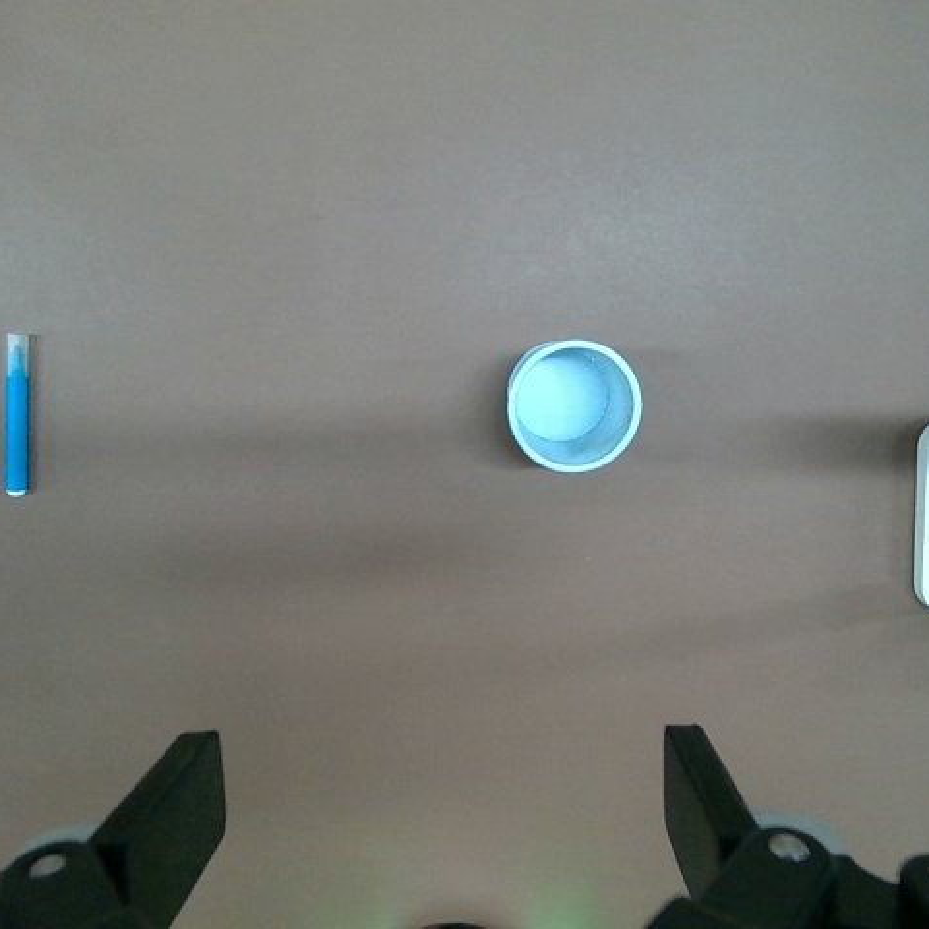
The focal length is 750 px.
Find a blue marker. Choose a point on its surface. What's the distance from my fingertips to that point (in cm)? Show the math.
Where the fingertips would meet: pixel (444, 740), depth: about 16.4 cm
Blue marker: pixel (18, 343), depth: about 58.8 cm
Ahead = object depth - fingertip depth = 58.8 - 16.4 = 42.4 cm
Right of the fingertips: about -36.6 cm
Down from the fingertips: about -15.8 cm
Total distance = sqrt(ahead^2 + right^2 + down^2) = sqrt(42.4^2 + (-36.6)^2 + (-15.8)^2) = 58.2 cm
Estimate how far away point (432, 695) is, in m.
0.648
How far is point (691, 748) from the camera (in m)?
0.135
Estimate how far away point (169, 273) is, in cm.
58.1
